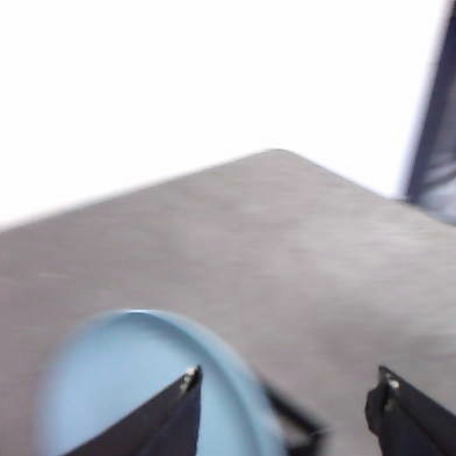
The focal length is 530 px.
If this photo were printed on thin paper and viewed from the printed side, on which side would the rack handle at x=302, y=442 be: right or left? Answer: right
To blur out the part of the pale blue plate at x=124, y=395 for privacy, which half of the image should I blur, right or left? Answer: left
